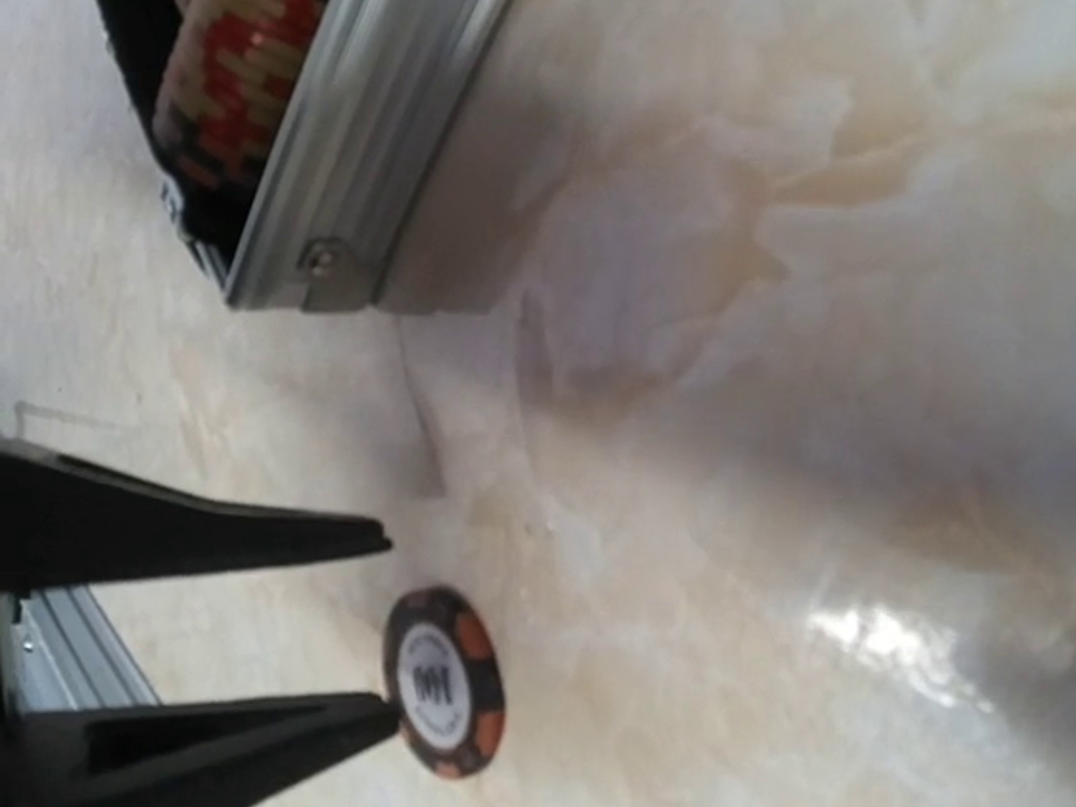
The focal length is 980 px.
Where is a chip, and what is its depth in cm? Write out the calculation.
Position in the image: (442, 668)
Endpoints: (421, 590), (467, 774)
Size in pixels = √((467 − 421)² + (774 − 590)²) = 190 px
Actual size ≈ 3.9 cm
Distance from the camera = focal length × actual size ÷ size in pixels = 980 × 3.9 ÷ 190 = 20.1 cm
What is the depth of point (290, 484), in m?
0.243
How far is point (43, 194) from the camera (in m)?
0.450
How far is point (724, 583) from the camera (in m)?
0.142
